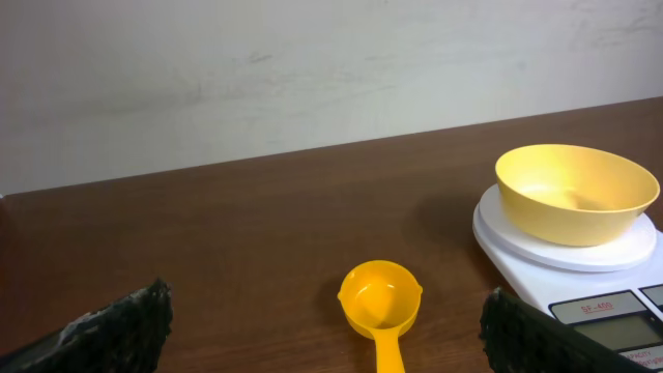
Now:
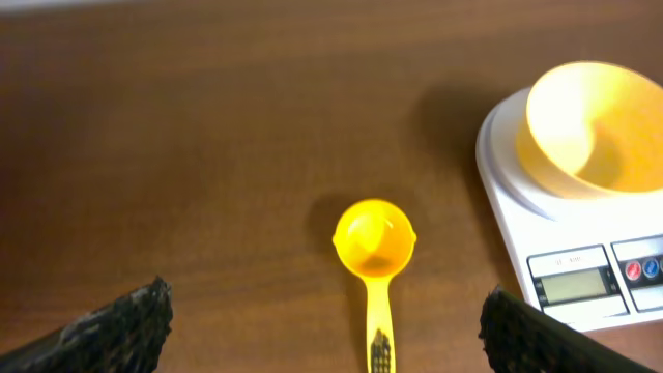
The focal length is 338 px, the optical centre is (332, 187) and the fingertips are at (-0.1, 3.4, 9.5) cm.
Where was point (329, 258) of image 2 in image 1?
[337, 329]
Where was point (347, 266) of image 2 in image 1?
[353, 321]
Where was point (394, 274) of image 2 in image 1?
[403, 325]
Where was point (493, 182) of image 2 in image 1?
[496, 250]
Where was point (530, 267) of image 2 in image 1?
[556, 315]
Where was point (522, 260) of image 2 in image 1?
[544, 308]
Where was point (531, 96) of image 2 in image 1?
[499, 164]
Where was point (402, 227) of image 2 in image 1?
[407, 282]
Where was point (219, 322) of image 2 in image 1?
out of view
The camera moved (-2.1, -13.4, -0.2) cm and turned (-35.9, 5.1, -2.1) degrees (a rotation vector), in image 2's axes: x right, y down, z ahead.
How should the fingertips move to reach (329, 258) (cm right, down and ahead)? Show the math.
Same point in image 1: (337, 329)
Lens distortion: small
With the camera's turn undone = (337, 329) rotated by (35.9, -5.1, 2.1) degrees = (305, 108)
Shift in y = 108 - 258 = -150 px
Pixels from centre = 108 - 187 = -79 px
Depth = (focal length * move down - pixels from centre * move ahead) / shift = (338 * (-13.4) - (-79) * (-0.2)) / (-150) = (-4529.2 - 15.8) / (-150) = -4545 / (-150) = 30.3 cm
Right of the camera = (x - centre x) * depth / focal length = (329 - 332) * 30.3 / 338 = -0.3 cm
Down from the camera = (y - centre y) * depth / focal length = (258 - 187) * 30.3 / 338 = 6.4 cm
From the fingertips = (right, down, depth) - fingertips = (-0.3, 6.4, 30.3) - (-0.1, 3.4, 9.5) = (-0.2, 3.0, 20.8) cm
Between the fingers? no
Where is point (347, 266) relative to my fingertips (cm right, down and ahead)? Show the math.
Same point in image 1: (353, 321)
Lens distortion: small
With the camera's turn undone = (353, 321) rotated by (35.9, -5.1, 2.1) degrees = (321, 101)
Shift in y = 101 - 266 = -165 px
Pixels from centre = 101 - 187 = -86 px
Depth = (focal length * move down - pixels from centre * move ahead) / shift = (338 * (-13.4) - (-86) * (-0.2)) / (-165) = (-4529.2 - 17.2) / (-165) = -4546.4 / (-165) = 27.6 cm
Right of the camera = (x - centre x) * depth / focal length = (347 - 332) * 27.6 / 338 = 1.2 cm
Down from the camera = (y - centre y) * depth / focal length = (266 - 187) * 27.6 / 338 = 6.5 cm
From the fingertips = (right, down, depth) - fingertips = (1.2, 6.5, 27.6) - (-0.1, 3.4, 9.5) = (1.3, 3.1, 18.1) cm
Between the fingers? no
